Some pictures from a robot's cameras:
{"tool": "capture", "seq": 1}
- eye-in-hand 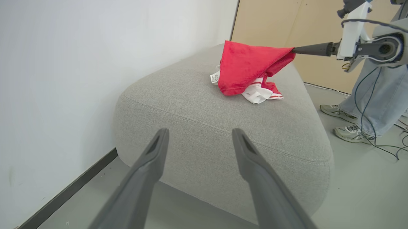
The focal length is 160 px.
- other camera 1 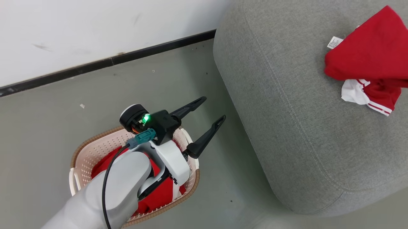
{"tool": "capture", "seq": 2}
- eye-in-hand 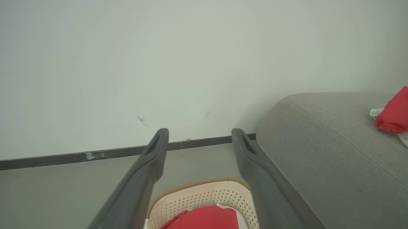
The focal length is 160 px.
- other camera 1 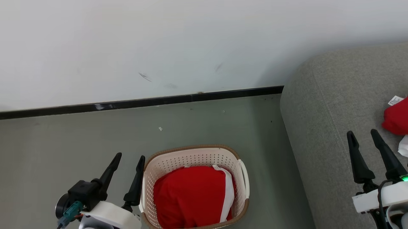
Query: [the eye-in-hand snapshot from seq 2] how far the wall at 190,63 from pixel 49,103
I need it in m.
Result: 0.432
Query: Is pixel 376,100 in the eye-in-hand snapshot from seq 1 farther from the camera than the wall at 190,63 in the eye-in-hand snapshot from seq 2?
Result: Yes.
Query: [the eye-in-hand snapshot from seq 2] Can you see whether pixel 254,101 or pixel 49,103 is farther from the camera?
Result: pixel 254,101
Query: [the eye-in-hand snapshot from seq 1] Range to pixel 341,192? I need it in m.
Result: 0.626
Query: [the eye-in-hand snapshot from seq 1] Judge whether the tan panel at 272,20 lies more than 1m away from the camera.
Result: Yes.
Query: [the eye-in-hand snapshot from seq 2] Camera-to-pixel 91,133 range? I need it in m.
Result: 0.546
